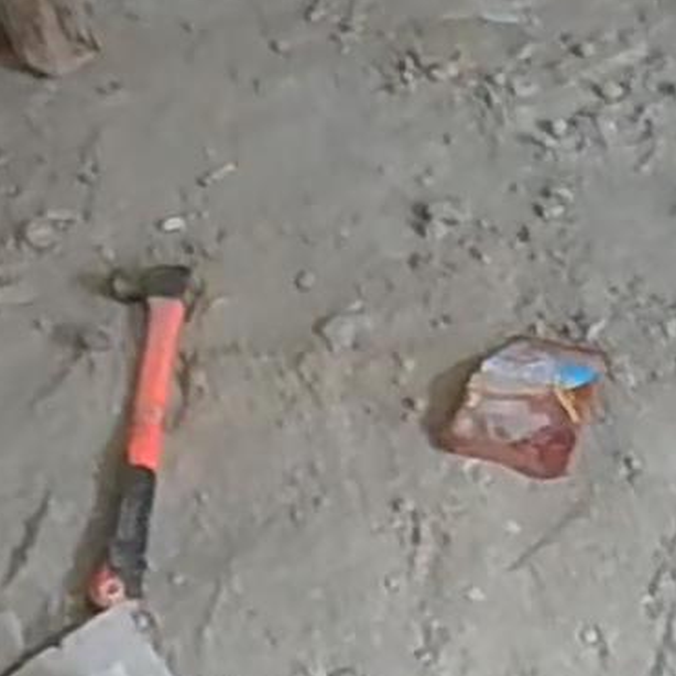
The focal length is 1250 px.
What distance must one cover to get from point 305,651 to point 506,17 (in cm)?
60.1

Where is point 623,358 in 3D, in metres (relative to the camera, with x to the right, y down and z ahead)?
(0.181, 0.013, 0.787)

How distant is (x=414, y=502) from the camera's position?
0.73 meters

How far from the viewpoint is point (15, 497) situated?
76.9 cm

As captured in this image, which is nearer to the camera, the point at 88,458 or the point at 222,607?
the point at 222,607

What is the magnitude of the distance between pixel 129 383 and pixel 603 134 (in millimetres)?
400

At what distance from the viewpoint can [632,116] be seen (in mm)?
948

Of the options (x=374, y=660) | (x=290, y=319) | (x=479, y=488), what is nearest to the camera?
(x=374, y=660)

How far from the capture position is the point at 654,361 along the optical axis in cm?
78.6

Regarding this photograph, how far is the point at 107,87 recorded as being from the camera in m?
1.04

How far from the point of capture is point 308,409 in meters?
0.78

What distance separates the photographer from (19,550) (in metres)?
0.74

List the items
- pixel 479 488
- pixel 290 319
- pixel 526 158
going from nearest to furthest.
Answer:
1. pixel 479 488
2. pixel 290 319
3. pixel 526 158

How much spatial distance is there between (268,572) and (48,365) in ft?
0.72

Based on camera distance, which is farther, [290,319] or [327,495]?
[290,319]

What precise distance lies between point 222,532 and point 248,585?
0.04 metres

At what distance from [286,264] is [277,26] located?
29.6 cm

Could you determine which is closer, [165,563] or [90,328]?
[165,563]

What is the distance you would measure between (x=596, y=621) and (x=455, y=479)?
117mm

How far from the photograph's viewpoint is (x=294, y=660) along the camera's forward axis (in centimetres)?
67.3

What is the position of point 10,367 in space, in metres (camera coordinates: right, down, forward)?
(-0.211, 0.018, 0.839)

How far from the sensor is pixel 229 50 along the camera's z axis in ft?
3.44

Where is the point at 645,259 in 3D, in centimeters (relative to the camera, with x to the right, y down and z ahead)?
(21.0, -5.3, 84.1)
